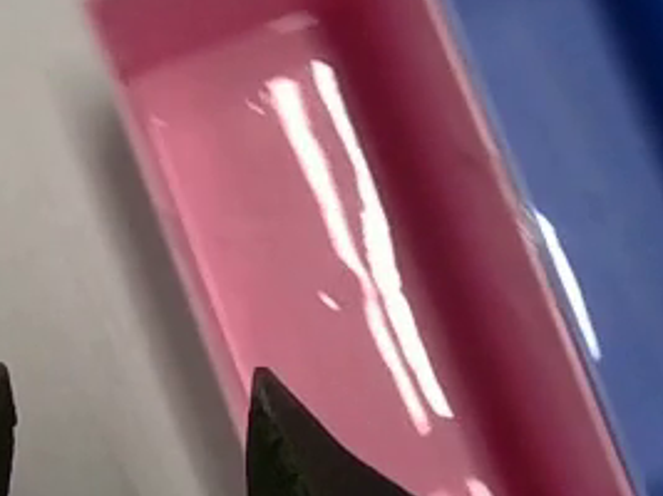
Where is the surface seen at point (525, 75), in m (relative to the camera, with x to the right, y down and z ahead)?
(0.054, -0.049, 0.291)

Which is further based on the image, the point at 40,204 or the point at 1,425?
the point at 40,204

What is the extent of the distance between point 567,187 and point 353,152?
6.0 centimetres

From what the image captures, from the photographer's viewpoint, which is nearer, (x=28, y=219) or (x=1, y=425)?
(x=1, y=425)

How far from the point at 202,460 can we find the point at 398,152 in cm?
10.3

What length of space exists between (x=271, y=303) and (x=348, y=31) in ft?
0.264

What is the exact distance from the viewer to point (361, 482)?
3.97 inches

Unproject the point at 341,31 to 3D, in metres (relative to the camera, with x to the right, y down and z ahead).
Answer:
(0.002, -0.062, 0.285)

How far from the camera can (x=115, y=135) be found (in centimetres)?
28.3

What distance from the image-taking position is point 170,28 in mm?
252

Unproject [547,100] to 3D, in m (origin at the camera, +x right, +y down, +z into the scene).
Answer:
(0.060, -0.042, 0.291)

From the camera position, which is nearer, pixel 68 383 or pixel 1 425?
pixel 1 425

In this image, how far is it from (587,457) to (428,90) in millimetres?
92

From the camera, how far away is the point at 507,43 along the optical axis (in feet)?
0.956

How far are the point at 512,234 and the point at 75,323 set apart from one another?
0.422ft

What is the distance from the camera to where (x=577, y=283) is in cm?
28.6

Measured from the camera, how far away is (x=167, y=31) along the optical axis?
0.832ft

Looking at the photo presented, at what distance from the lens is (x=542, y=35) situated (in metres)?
0.292

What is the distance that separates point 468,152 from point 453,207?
1.15 inches

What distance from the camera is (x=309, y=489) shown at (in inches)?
3.80

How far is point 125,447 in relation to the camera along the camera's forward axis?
10.79 inches
